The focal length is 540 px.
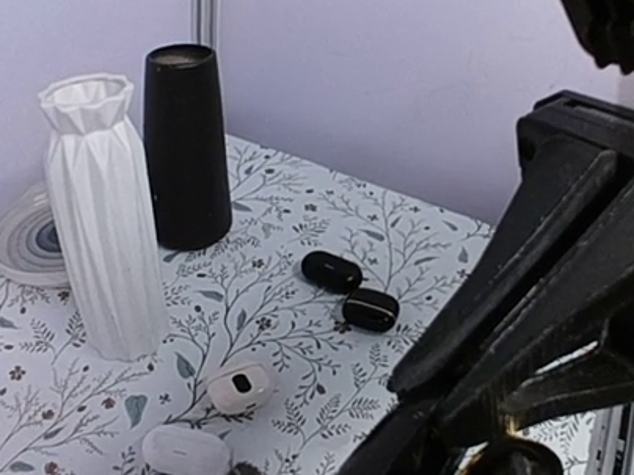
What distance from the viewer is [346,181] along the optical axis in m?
0.731

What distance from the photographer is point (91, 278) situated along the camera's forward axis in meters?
0.399

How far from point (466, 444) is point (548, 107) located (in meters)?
0.100

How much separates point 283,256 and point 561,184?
1.585 feet

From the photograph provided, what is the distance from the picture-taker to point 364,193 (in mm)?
711

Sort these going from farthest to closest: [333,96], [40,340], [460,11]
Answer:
[333,96], [460,11], [40,340]

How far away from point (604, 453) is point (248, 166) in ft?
1.878

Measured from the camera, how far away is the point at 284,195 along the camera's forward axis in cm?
69.4

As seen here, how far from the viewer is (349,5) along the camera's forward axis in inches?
26.62

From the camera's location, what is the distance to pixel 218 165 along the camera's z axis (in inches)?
21.99

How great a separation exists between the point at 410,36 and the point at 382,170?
0.206 meters

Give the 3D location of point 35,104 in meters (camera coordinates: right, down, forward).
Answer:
(-0.364, -0.164, 0.609)

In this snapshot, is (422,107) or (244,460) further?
(422,107)

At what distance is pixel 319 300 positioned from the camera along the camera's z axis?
0.542 m

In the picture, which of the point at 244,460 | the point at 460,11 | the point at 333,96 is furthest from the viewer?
the point at 333,96

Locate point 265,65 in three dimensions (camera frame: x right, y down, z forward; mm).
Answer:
(-83, -266, 800)

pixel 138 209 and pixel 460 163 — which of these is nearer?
pixel 138 209

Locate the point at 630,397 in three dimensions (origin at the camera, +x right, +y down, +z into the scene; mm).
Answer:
(84, 45, 123)

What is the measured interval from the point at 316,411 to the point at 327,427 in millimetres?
18

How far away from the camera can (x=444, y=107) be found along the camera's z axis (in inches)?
26.60

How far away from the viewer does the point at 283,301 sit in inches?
21.15

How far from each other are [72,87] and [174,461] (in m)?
0.284

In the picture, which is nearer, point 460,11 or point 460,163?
point 460,11
